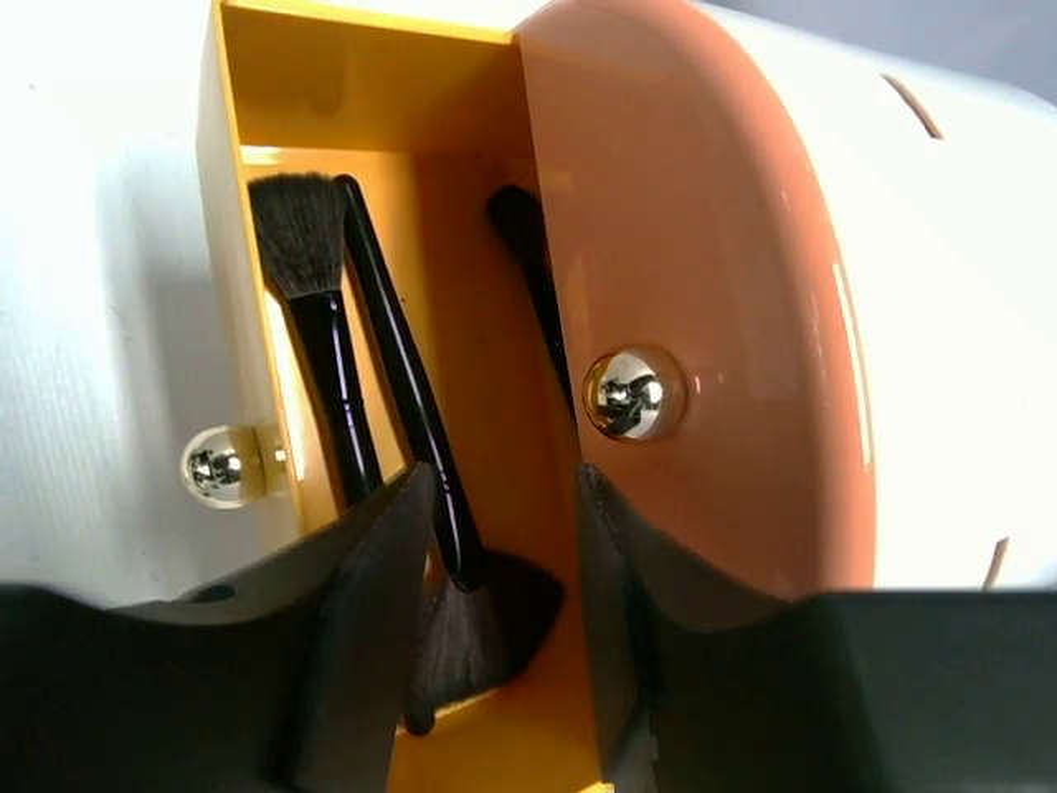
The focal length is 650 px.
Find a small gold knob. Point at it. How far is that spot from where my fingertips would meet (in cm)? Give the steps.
Where the fingertips would meet: pixel (501, 478), depth ≈ 14.9 cm
Small gold knob: pixel (633, 395), depth ≈ 14.0 cm
Ahead = object depth - fingertip depth = 14.0 - 14.9 = -0.9 cm
Right of the fingertips ≈ 2.9 cm
Down from the fingertips ≈ -1.9 cm
Straight-line distance = √(ahead² + right² + down²) = √((-0.9)² + 2.9² + (-1.9)²) = 3.6 cm
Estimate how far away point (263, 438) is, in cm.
16.3
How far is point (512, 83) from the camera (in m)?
0.201
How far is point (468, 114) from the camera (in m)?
0.218
